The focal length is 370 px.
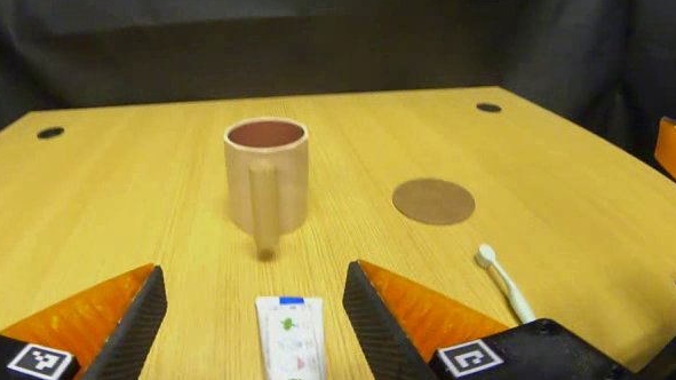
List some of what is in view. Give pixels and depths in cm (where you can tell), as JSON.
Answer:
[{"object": "wooden desktop", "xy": [101, 208], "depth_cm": 32.8}, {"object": "round brown coaster", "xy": [432, 202], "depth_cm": 38.4}, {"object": "beige cup", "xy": [267, 171], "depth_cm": 26.7}, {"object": "white toothpaste tube", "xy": [292, 378]}, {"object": "white toothbrush", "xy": [511, 292], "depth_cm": 26.0}]

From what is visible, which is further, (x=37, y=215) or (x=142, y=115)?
(x=142, y=115)

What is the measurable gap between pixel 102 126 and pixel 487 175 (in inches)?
23.94

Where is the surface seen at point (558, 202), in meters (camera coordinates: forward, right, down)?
(0.379, 0.264, 0.030)

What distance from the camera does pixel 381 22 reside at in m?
0.63

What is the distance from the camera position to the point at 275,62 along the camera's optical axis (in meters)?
0.63

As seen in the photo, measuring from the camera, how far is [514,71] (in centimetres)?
72.7

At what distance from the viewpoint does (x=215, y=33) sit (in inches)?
22.64

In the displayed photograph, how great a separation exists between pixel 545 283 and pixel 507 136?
0.33m

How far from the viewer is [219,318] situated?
23.9 centimetres

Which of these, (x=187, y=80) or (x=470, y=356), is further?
(x=187, y=80)

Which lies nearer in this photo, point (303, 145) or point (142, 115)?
point (303, 145)

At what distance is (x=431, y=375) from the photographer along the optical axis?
81 millimetres

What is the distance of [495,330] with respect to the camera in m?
0.10

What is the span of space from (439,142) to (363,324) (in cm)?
43.1

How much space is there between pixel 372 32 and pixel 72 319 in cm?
68.9

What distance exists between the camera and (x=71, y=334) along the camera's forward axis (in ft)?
0.26

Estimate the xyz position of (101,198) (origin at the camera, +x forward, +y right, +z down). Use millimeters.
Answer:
(345, -258, 21)
